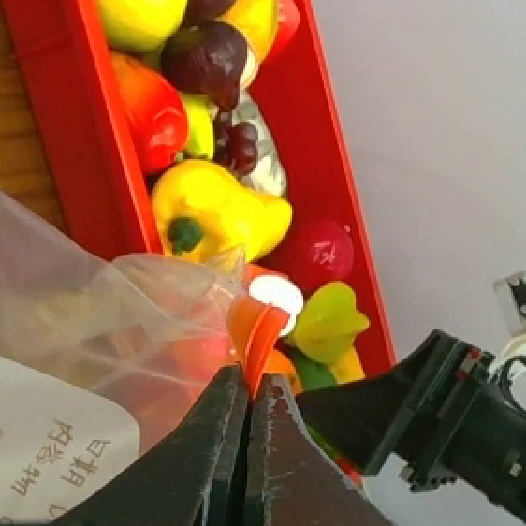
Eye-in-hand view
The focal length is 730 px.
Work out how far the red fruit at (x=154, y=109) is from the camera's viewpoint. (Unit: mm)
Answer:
416mm
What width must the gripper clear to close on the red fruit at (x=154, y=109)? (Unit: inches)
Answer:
1.3in
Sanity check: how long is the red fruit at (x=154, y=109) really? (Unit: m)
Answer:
0.063m
